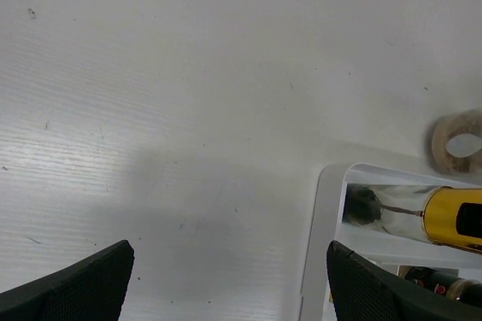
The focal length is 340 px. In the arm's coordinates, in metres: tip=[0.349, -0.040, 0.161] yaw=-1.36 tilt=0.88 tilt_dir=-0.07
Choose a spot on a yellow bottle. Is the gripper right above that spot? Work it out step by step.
Yellow bottle: at (468, 220)
Where the gripper would land: (180, 219)
Error right in the image ≈ 0.147 m
Error up in the image ≈ 0.007 m
Image right, in the arm's axes = (cos(yaw), sin(yaw)) = (cos(-1.36), sin(-1.36)) = (0.209, -0.978)
Image up, in the arm's axes = (-sin(yaw), cos(yaw)) = (0.978, 0.209)
Move = error right × image right + error up × image up = 0.147 × (0.209, -0.978) + 0.007 × (0.978, 0.209) = (0.038, -0.142) m
Goal = tip + move = (0.349, -0.040) + (0.038, -0.142) = (0.387, -0.182) m
Length of the move = √(0.038² + (-0.142)²) = 0.147 m
Lined up (within 0.02 m)? 0.147 ≥ 0.02, so no
